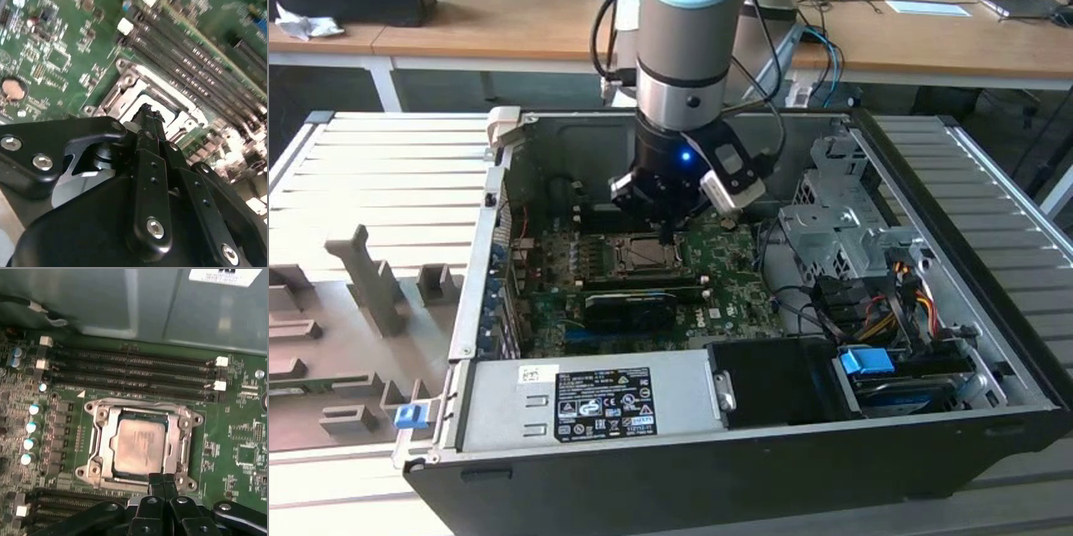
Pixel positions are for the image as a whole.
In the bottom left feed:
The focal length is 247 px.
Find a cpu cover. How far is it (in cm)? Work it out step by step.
Position in the image: (188, 439)
Edges: (90, 441), (189, 451)
Apparent size = sqrt((189 - 90)^2 + (451 - 441)^2) = 100 px
Actual size ≈ 8.2 cm
Distance from the camera = focal length * actual size / apparent size = 247 * 8.2 / 100 = 20.3 cm
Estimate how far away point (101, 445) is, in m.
0.203
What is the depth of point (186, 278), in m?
0.120
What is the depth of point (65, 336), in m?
0.218
